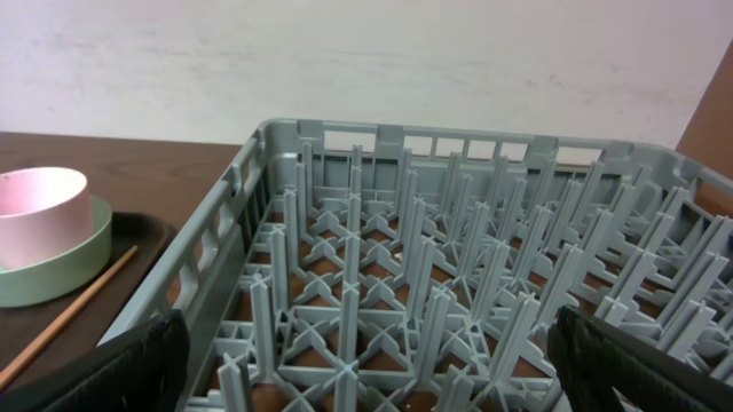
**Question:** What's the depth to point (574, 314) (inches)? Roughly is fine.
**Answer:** Around 3 in

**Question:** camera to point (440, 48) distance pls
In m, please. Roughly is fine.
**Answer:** Around 0.54 m

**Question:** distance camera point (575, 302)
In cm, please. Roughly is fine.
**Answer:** Around 33 cm

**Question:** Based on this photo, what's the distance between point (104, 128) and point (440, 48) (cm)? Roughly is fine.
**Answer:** Around 55 cm

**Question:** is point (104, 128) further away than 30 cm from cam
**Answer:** Yep

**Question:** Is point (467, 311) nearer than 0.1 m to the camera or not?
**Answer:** Nope

